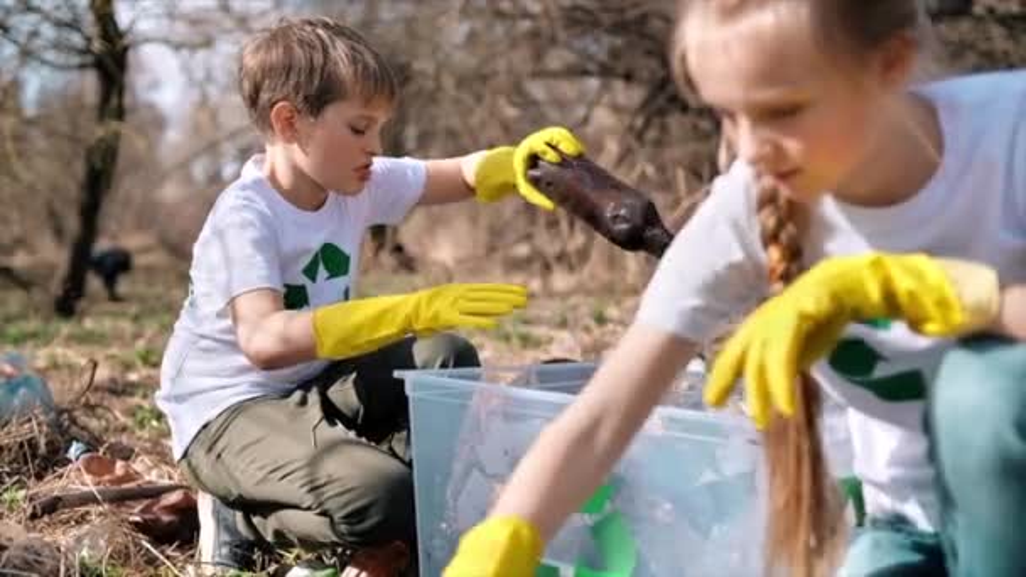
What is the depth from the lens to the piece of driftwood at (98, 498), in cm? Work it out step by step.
Edge pixels: (29, 513), (186, 485)
Actual size parallel to the image plane ≈ 26.2 cm
Size in pixels = √((186 - 29)² + (513 - 485)²) = 159 px
Focal length ≈ 1460 px
Distance from the camera = focal length · actual size / size in pixels = 1460 · 26.2 / 159 = 240.6 cm
